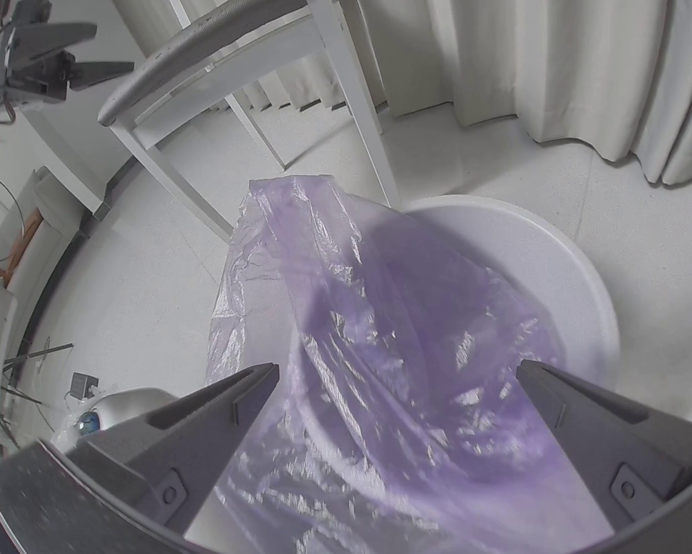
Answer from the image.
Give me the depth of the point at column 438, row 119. 24.7 inches.
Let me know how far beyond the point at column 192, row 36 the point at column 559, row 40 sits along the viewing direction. 1.8 inches.
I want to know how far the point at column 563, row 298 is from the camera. 6.2 inches.
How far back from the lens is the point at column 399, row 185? 22.3 inches.
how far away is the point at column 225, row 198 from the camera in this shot 33.9 inches.
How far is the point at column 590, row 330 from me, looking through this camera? 4.9 inches.
